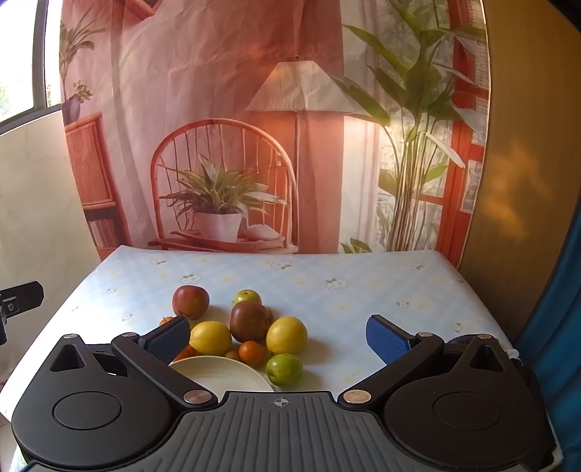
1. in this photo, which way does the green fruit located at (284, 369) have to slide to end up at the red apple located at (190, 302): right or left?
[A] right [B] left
B
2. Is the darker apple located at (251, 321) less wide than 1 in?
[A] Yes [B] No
B
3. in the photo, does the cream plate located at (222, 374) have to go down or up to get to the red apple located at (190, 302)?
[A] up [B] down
A
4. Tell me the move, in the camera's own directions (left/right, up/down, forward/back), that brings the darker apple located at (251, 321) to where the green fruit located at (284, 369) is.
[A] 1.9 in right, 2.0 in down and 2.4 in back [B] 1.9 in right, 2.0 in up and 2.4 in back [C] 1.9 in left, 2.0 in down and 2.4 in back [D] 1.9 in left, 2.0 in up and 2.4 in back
A
